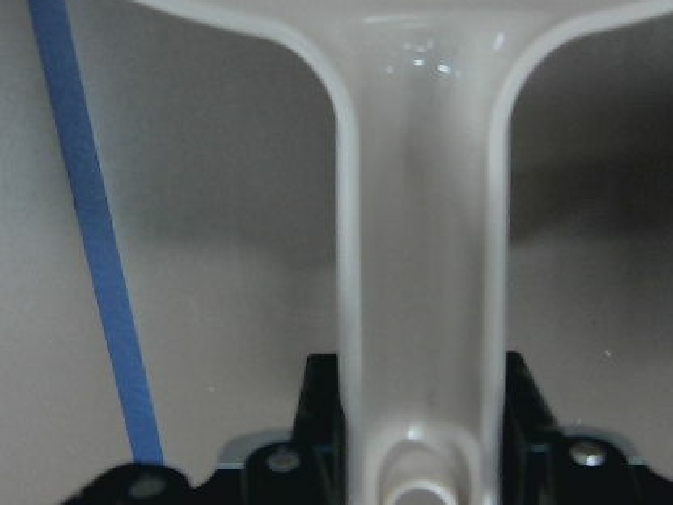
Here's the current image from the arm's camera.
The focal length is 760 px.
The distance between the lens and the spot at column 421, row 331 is 15.4 centimetres.
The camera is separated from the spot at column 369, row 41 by 14.6 centimetres.
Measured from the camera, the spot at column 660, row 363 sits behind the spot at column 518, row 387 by 7.8 centimetres.
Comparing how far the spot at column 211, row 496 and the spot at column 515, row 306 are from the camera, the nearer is the spot at column 211, row 496.
